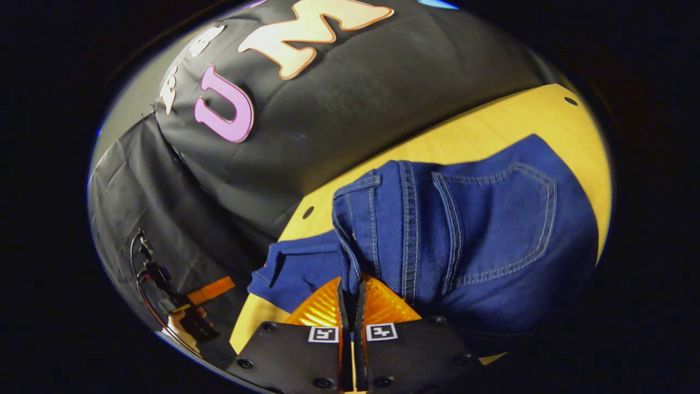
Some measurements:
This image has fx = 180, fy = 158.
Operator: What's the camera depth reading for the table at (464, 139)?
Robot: 10.5in
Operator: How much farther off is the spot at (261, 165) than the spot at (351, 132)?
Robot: 5.3in
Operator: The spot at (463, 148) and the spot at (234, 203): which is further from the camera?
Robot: the spot at (234, 203)
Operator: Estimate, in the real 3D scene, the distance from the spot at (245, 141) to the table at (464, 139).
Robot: 25.0in
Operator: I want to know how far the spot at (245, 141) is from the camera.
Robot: 19.7in
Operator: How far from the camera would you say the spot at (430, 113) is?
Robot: 13.7in
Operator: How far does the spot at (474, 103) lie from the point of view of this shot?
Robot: 11.2in
